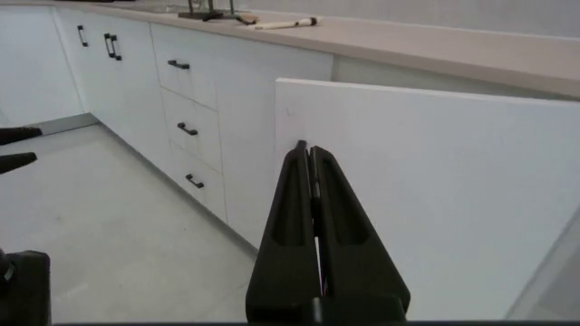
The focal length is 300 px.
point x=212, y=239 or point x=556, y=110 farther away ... point x=212, y=239
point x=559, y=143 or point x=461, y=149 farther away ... point x=461, y=149
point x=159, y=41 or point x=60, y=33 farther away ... point x=60, y=33
